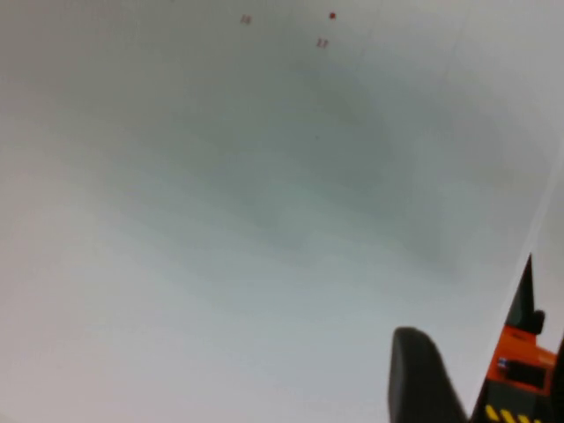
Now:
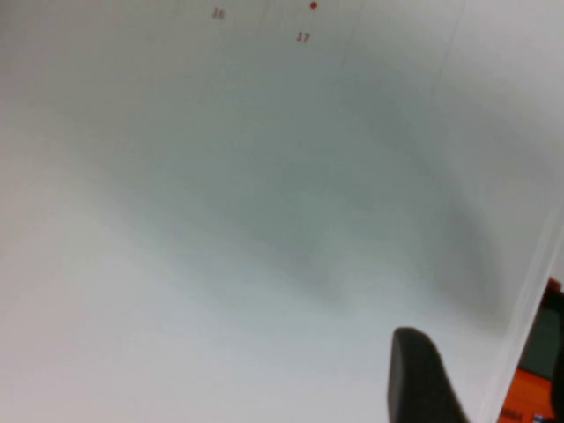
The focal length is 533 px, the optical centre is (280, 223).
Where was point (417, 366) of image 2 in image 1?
on the gripper
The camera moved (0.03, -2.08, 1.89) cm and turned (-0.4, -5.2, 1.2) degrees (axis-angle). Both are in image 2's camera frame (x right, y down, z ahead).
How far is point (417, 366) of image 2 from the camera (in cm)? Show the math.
Same point in image 1: it moves with the camera, so can't triangulate
Estimated depth ≈ 9.5 cm
